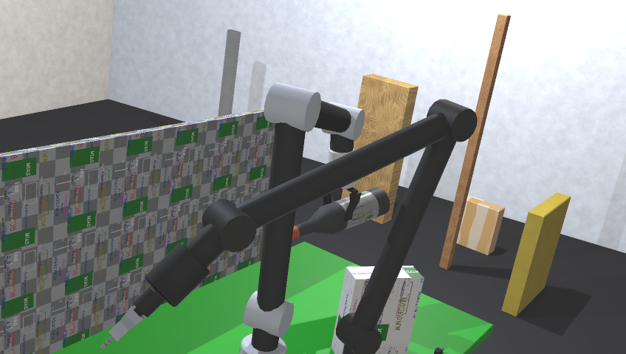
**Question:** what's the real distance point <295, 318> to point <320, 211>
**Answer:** 0.9 ft

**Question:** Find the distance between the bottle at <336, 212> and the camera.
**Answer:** 5.6 ft

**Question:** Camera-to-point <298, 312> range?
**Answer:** 5.6 ft

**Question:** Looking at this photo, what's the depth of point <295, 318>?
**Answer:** 5.5 ft

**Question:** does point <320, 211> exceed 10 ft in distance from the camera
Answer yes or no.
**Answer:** no

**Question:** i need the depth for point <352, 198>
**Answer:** 5.5 ft

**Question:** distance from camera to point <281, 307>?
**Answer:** 4.7 ft

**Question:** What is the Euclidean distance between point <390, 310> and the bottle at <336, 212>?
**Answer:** 1.0 ft

